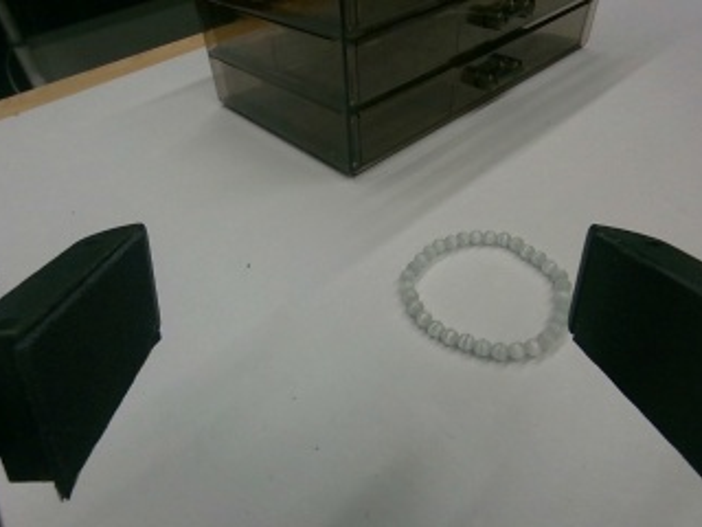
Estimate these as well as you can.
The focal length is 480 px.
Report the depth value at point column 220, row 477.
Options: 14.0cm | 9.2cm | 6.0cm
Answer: 14.0cm
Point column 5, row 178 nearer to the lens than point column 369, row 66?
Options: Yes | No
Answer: No
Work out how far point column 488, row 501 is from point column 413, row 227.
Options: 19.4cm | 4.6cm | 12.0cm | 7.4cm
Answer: 12.0cm
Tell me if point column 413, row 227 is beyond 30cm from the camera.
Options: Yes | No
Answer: No
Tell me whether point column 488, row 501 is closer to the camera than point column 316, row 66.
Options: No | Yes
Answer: Yes
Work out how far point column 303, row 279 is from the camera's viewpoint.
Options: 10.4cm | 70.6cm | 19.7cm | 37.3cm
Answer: 19.7cm
